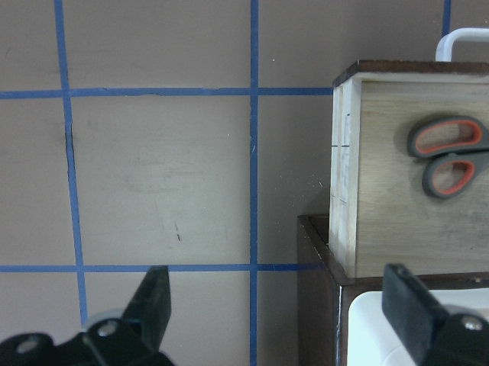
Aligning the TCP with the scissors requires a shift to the right.
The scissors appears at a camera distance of 13.3 inches.
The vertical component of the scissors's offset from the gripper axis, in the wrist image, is 1.6 inches up.
